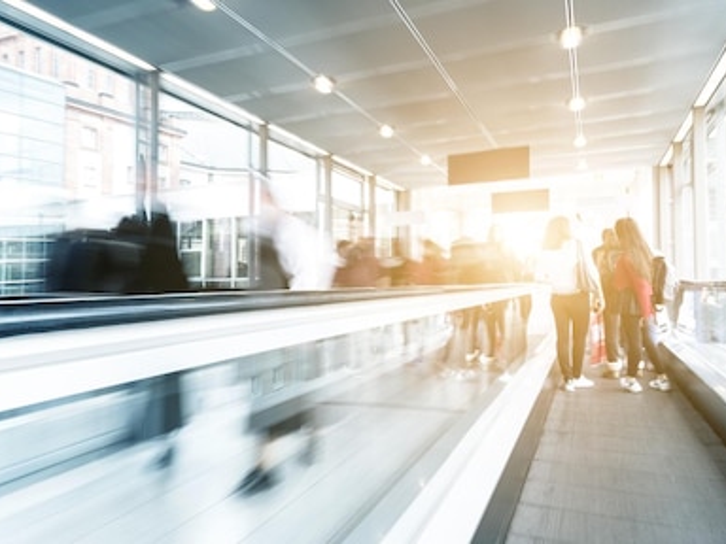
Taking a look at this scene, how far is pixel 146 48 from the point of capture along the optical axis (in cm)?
531

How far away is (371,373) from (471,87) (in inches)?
199

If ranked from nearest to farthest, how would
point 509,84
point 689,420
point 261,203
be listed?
point 261,203 < point 689,420 < point 509,84

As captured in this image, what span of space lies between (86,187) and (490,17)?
3734 millimetres

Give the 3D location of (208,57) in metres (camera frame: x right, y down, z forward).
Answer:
(-1.57, -2.18, 5.61)

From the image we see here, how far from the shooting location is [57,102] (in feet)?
12.6

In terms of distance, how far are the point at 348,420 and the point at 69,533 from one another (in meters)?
1.12

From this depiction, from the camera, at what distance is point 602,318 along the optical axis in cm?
573

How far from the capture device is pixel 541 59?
239 inches

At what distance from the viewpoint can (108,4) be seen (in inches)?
175

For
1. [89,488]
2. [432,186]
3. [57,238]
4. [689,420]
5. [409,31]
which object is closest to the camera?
[89,488]

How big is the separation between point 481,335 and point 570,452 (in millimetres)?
806

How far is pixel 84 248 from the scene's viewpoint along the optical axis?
7.50 ft

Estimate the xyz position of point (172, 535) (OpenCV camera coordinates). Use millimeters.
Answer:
(-456, 635, 1314)

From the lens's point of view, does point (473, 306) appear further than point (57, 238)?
Yes

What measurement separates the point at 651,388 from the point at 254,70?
4.81m

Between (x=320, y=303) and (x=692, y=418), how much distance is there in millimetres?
3821

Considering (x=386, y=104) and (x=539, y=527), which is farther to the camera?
(x=386, y=104)

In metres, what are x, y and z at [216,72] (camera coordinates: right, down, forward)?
(-1.60, -2.17, 6.02)

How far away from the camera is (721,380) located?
406cm

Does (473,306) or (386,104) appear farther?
(386,104)

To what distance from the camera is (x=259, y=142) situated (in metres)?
8.04

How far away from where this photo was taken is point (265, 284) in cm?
306
